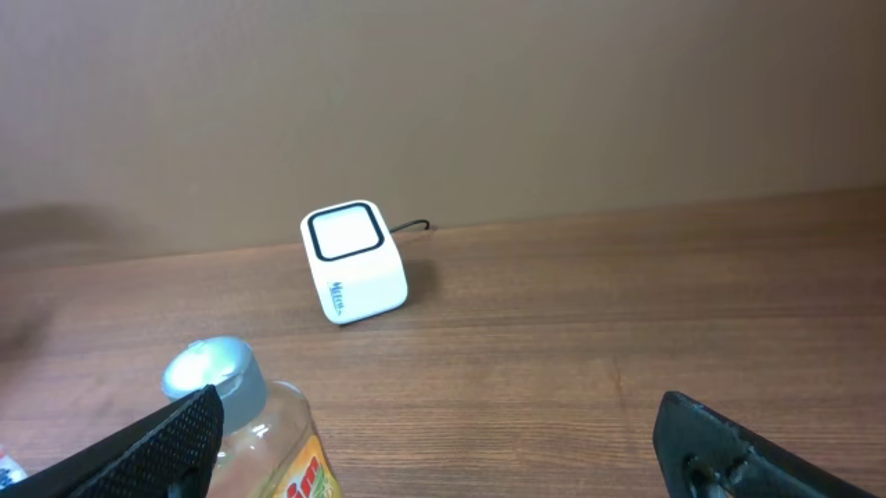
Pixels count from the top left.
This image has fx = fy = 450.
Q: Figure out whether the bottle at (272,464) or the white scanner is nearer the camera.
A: The bottle is the nearer one.
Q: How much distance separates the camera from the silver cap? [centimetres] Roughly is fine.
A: Its depth is about 16cm.
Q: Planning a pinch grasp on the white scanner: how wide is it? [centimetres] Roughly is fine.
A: Around 9cm, I'd say.
